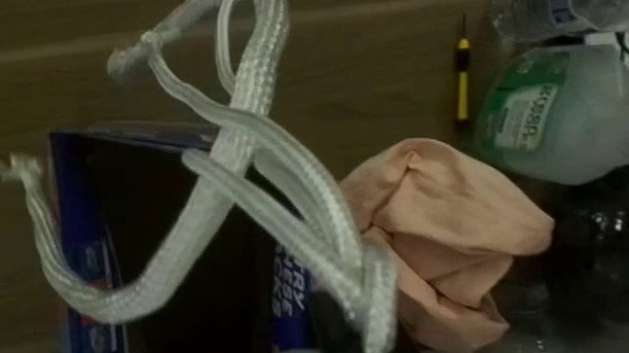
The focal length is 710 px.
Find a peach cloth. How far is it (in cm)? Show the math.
Position in the image: (436, 206)
Edge pixels: (405, 140), (507, 326)
Size in pixels = √((507 - 405)² + (326 - 140)²) = 212 px
Actual size ≈ 19.5 cm
Distance from the camera = focal length · actual size / size in pixels = 710 · 19.5 / 212 = 65.3 cm
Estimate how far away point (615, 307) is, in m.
0.675
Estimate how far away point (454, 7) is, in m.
0.685
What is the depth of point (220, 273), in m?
0.655
